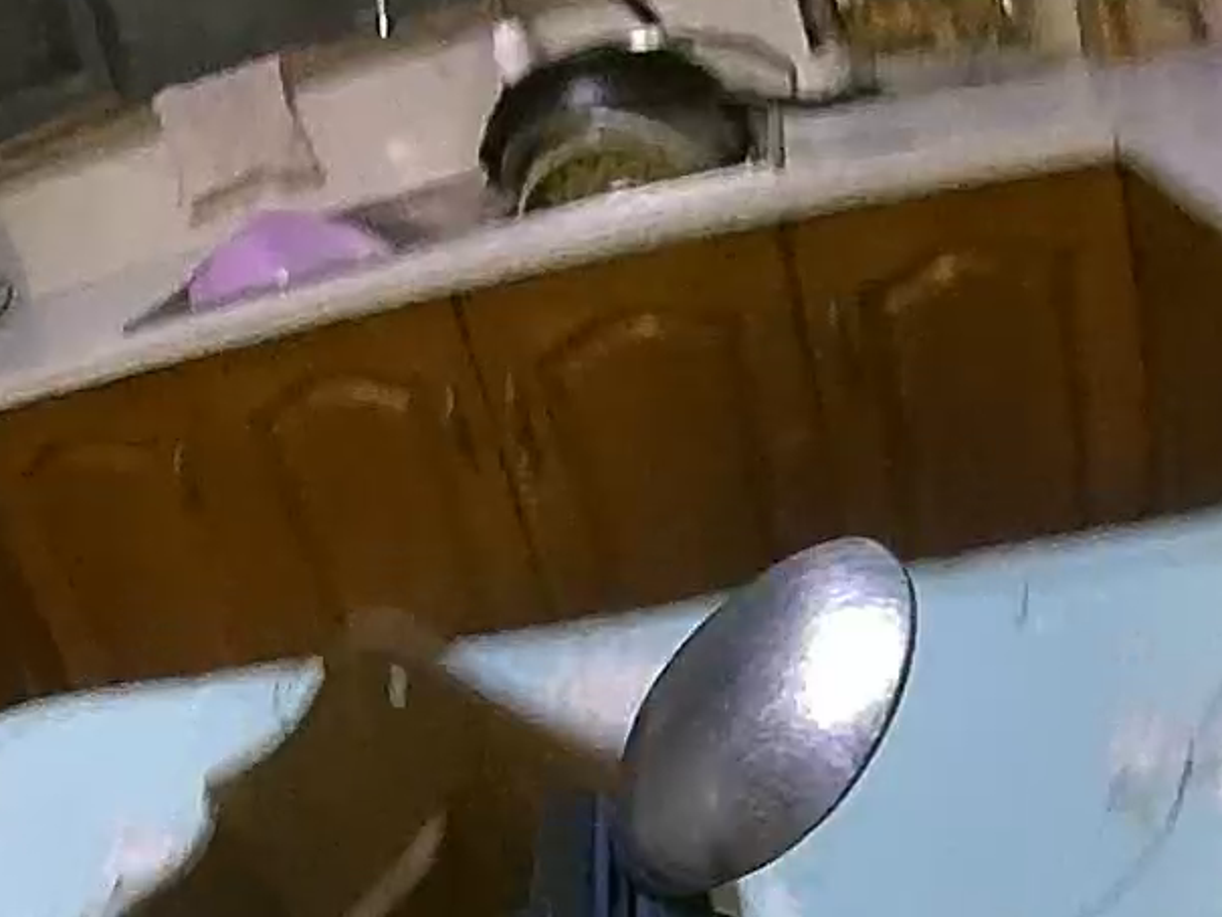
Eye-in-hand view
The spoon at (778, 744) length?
3.6 centimetres.
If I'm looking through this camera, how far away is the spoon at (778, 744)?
10.2 centimetres.
